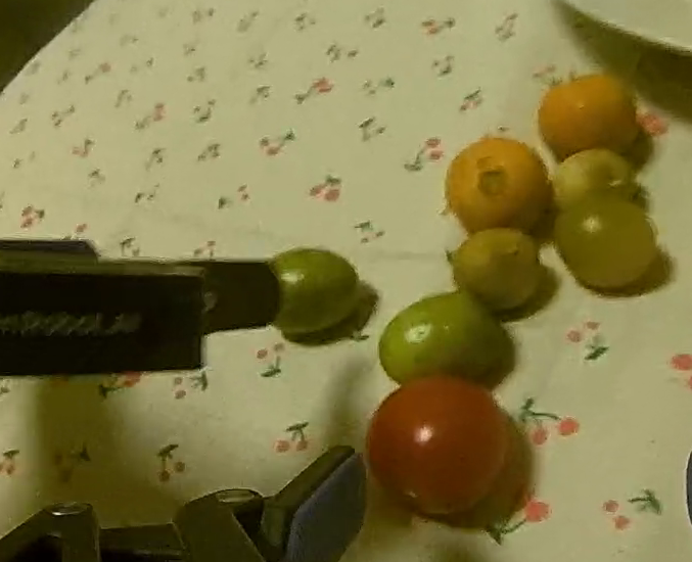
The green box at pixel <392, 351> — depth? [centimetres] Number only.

Can't see any green box

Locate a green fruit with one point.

<443, 337>

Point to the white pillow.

Not found

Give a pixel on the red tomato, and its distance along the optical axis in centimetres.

<437, 445>, 18.6 centimetres

